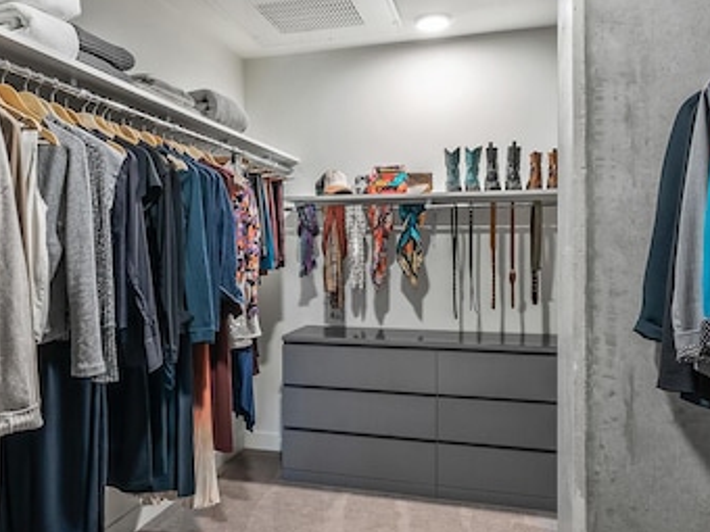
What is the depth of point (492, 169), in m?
3.387
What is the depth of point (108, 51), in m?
2.075
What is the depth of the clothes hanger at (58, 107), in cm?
181.4
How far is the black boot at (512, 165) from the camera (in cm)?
337.5
